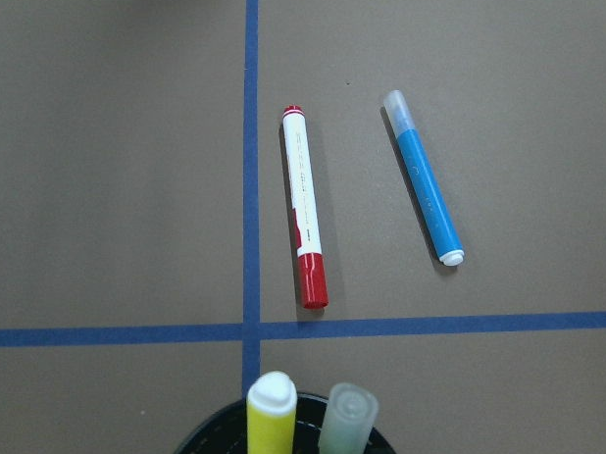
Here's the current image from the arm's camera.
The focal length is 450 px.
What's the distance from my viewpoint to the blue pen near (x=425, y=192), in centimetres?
29.2
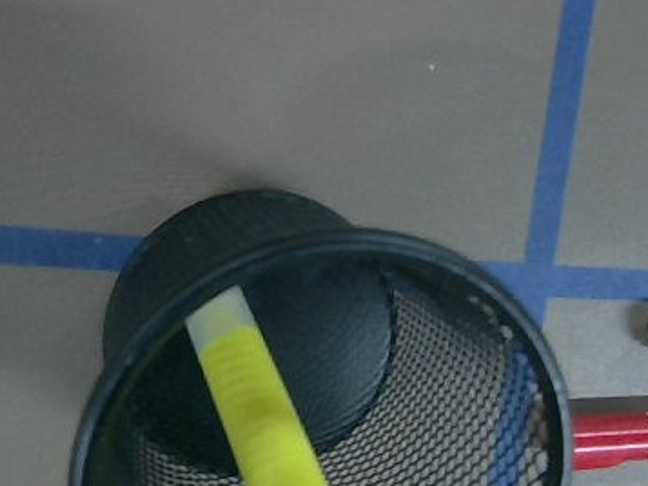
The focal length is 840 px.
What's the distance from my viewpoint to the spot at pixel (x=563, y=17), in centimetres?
24.0
